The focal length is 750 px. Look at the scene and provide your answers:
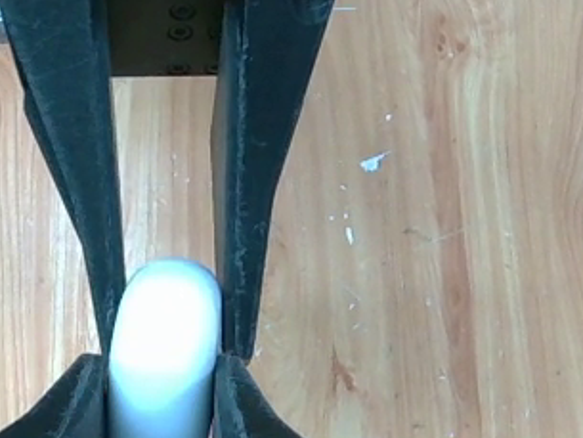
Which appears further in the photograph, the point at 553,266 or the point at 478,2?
the point at 478,2

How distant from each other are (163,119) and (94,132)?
0.922ft

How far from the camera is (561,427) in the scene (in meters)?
0.392

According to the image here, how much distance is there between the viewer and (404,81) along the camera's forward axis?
43.2cm

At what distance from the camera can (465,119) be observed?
0.429 meters

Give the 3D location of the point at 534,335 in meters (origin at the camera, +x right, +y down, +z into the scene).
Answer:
(0.125, 0.061, 0.402)

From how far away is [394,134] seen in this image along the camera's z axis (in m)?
0.424

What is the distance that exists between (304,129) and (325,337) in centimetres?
11.5

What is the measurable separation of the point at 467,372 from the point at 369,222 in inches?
3.65

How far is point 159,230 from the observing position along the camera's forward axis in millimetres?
400

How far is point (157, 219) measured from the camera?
1.318 ft

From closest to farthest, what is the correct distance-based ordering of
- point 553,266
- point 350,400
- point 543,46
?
1. point 350,400
2. point 553,266
3. point 543,46

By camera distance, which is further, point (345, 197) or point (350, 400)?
point (345, 197)

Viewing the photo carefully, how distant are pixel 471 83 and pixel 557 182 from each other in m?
0.071

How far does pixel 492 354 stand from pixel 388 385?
0.184 ft

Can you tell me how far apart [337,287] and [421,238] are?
0.173 feet

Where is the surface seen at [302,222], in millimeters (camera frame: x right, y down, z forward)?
(5, 2, 407)

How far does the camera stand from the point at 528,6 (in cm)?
44.8

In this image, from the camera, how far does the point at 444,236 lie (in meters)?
0.412

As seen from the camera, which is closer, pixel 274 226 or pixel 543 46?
pixel 274 226

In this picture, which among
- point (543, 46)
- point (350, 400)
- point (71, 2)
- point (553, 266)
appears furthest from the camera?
point (543, 46)

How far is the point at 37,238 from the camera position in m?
0.394

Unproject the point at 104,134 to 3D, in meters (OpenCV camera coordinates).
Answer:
(-0.036, -0.016, 0.141)
